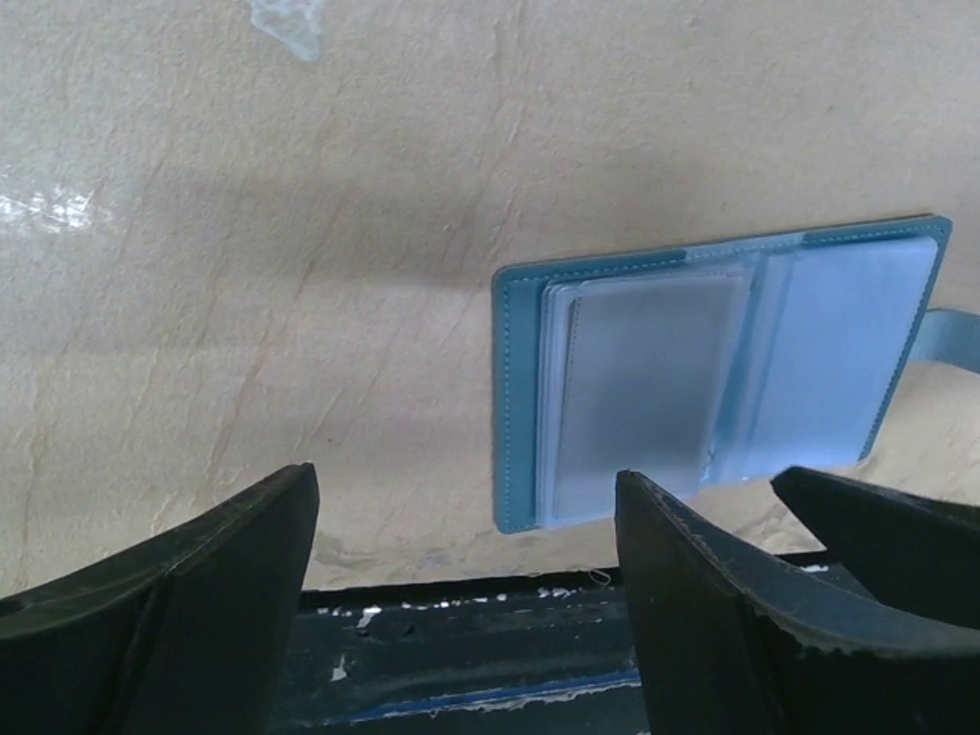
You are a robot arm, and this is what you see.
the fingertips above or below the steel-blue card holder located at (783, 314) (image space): below
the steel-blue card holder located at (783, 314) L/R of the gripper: right
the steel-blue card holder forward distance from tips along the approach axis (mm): 74
